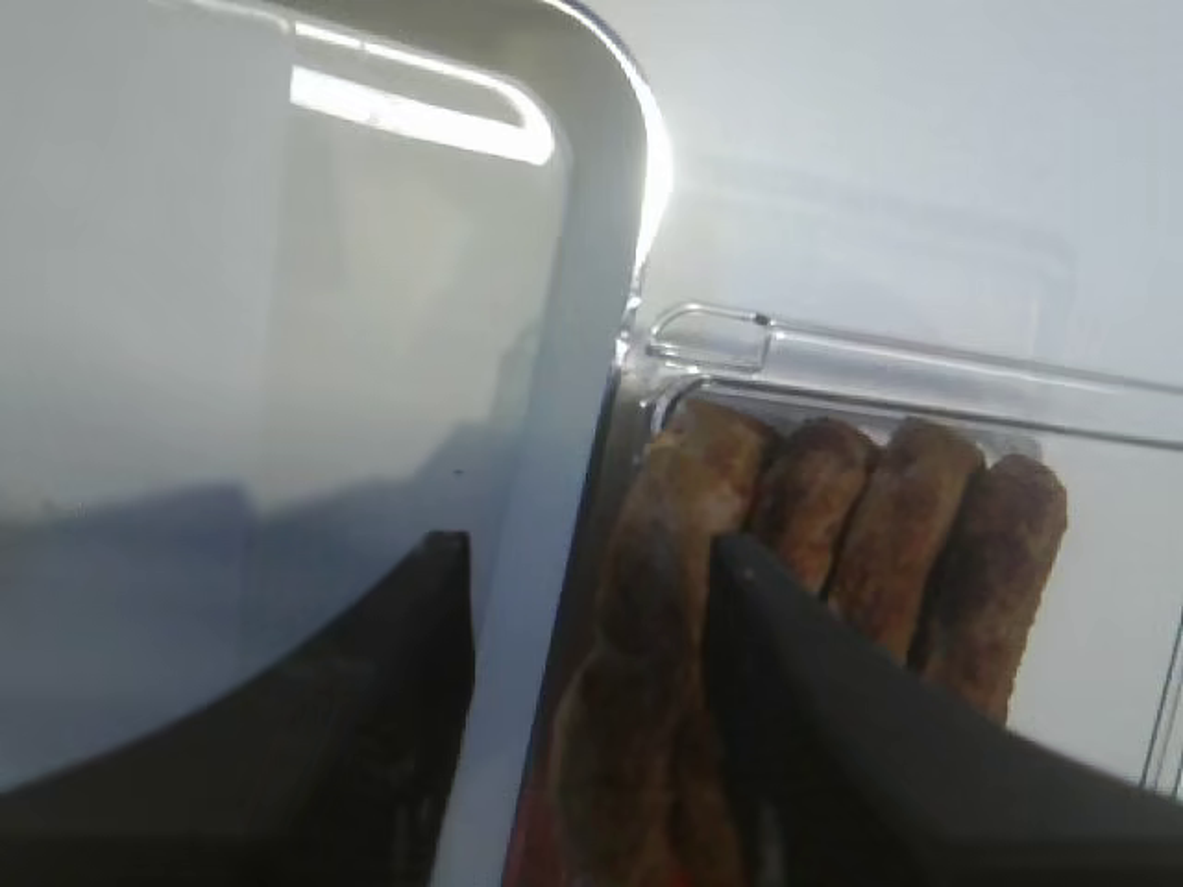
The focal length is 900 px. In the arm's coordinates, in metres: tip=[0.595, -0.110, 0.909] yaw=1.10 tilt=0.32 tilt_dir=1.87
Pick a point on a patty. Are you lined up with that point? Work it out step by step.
Patty: at (651, 610)
Where the gripper would land: (583, 586)
Error right in the picture ≈ 0.009 m
Error up in the picture ≈ -0.004 m
Picture right, in the arm's axes = (cos(yaw), sin(yaw)) = (cos(1.10), sin(1.10)) = (0.454, 0.891)
Picture up, in the arm's axes = (-sin(yaw), cos(yaw)) = (-0.891, 0.454)
Move = error right * picture right + error up * picture up = 0.009 * (0.454, 0.891) + (-0.004) * (-0.891, 0.454) = (0.008, 0.006) m
Goal = tip + move = (0.595, -0.110) + (0.008, 0.006) = (0.603, -0.104) m
Length of the move = sqrt(0.008^2 + 0.006^2) = 0.010 m
Lined up (within 0.02 m)? 0.010 < 0.02, so yes
